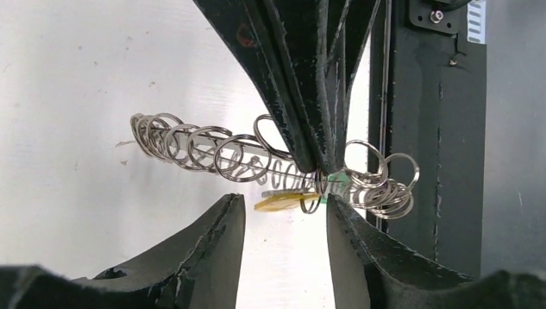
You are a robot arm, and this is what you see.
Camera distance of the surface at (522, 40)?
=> roughly 0.456 m
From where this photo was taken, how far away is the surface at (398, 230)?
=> roughly 0.393 m
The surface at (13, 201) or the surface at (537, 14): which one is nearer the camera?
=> the surface at (13, 201)
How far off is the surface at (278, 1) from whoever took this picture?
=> roughly 0.086 m
